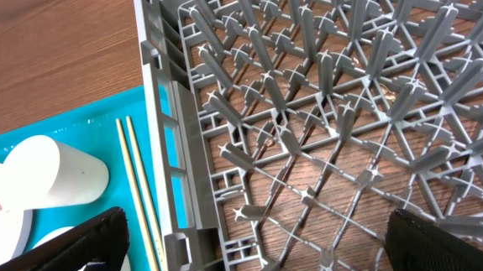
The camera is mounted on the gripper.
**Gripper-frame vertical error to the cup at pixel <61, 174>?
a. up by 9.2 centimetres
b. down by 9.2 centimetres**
b.

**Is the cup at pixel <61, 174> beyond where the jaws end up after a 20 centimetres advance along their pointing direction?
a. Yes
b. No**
b.

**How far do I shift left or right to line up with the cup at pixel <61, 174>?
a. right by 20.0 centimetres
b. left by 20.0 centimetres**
b.

